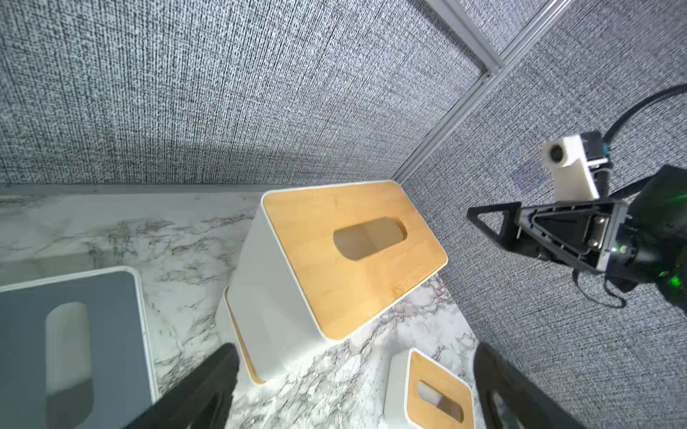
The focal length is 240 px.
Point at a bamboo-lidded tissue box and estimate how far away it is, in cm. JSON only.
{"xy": [342, 246], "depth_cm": 21.3}
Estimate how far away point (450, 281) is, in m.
0.821
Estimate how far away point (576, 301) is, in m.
0.596
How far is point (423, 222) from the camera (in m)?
0.304
